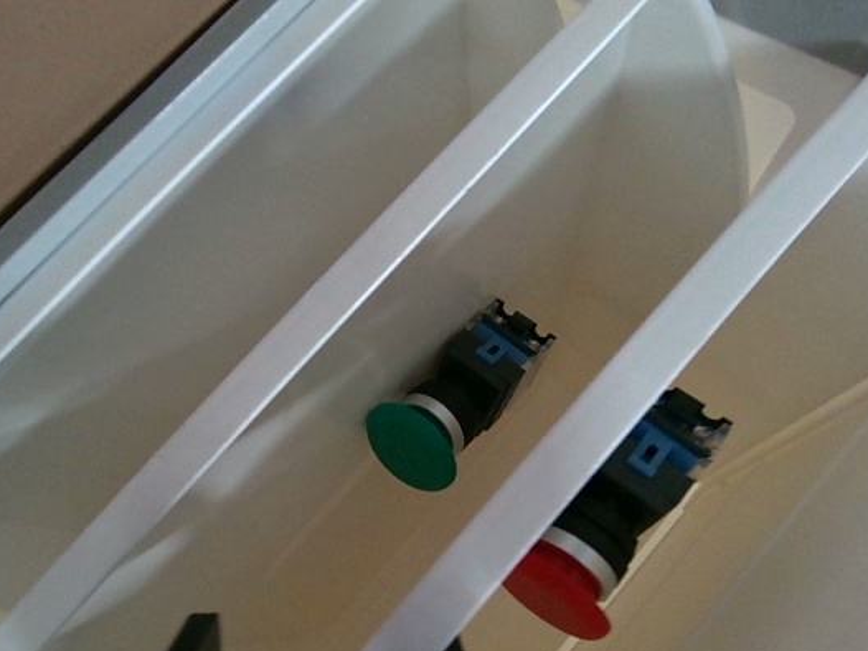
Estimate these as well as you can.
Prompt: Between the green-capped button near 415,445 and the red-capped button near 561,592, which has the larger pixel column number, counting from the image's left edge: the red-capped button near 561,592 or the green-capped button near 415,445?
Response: the red-capped button

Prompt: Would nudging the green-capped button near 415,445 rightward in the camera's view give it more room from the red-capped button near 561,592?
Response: no

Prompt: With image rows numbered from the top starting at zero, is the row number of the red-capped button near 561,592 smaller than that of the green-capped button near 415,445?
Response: no

